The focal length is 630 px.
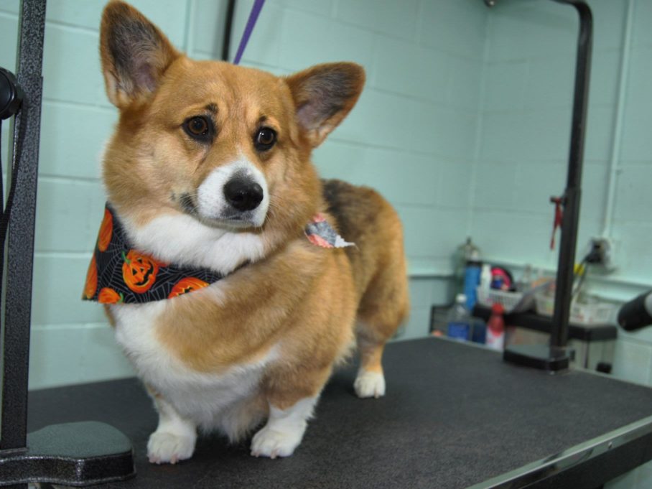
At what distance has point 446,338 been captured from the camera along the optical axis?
2.49 m

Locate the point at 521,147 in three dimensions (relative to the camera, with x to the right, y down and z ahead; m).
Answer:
(0.96, -0.48, 3.09)

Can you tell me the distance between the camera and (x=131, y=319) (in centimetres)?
110

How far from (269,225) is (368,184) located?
1678mm

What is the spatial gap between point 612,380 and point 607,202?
39.4 inches

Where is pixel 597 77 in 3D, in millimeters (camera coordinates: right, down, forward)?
(1185, -731, 2754)

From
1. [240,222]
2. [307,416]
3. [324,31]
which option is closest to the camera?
[240,222]

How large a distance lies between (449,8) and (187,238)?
241 cm

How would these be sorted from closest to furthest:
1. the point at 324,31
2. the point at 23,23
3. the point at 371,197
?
1. the point at 23,23
2. the point at 371,197
3. the point at 324,31

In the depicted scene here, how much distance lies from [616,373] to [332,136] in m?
1.53

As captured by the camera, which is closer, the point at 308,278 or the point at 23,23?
the point at 23,23

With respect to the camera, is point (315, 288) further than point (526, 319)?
No

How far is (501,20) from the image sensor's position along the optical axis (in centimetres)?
319

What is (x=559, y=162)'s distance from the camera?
2913 mm

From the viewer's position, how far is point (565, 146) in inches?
114

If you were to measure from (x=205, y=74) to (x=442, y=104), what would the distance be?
84.5 inches

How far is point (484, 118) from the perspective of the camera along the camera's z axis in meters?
3.27

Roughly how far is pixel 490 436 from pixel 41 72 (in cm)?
111

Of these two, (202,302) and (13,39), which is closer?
(202,302)

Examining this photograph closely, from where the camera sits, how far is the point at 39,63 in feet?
2.75

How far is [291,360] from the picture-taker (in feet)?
3.81

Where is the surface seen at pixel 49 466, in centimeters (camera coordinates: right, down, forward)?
(-42, 34, 95)

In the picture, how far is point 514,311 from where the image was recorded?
2.69 m
